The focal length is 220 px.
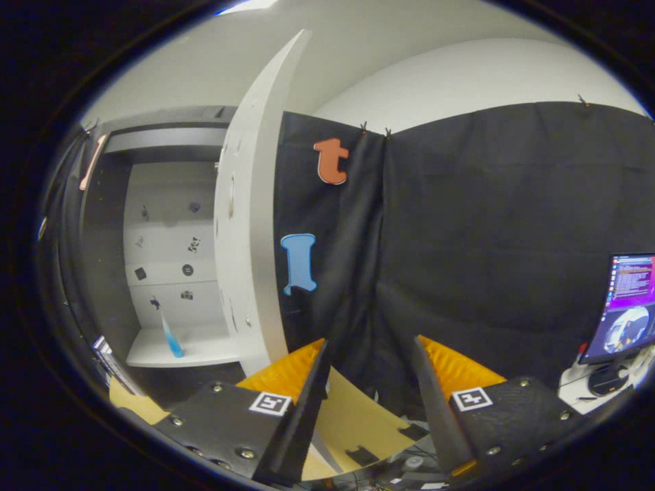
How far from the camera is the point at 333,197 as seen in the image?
995 millimetres

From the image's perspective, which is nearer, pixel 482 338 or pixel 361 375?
pixel 482 338

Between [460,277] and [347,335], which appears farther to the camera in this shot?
[347,335]

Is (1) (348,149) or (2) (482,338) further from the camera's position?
(1) (348,149)

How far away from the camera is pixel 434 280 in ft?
2.666

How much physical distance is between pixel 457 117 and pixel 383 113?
449 millimetres

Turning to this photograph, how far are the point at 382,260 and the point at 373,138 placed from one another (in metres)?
0.730

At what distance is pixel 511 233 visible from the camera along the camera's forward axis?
533 millimetres

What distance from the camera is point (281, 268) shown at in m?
0.945

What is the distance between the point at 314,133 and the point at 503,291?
40.96 inches

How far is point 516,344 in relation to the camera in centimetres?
48.1

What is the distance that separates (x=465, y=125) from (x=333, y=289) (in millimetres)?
1021

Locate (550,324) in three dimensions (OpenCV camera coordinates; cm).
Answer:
(67.3, 28.3, 38.3)

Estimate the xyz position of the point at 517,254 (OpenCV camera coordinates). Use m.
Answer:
(0.588, 0.027, 0.515)

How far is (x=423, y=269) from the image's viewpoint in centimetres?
86.5

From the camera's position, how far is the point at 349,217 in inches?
41.20

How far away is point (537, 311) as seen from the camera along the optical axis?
1.429 ft

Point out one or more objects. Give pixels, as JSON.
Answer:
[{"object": "bottom shelf", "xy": [187, 345]}, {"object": "monitor", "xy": [643, 304]}, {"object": "cabinet door", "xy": [251, 225]}]
